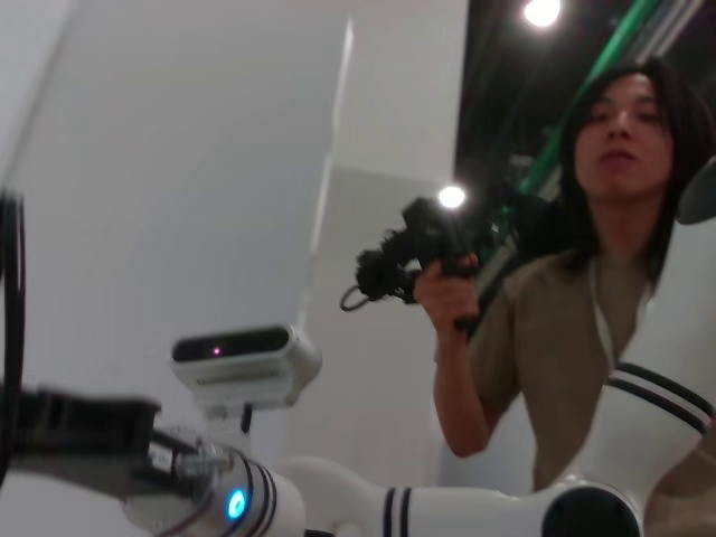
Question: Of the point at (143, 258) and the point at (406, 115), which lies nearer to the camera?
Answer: the point at (143, 258)

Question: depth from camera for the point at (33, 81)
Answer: 856 millimeters

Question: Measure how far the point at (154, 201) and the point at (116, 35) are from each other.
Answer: 269 millimeters

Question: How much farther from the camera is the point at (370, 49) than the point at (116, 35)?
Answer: 1252 millimeters

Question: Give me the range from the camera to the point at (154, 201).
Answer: 816 millimeters

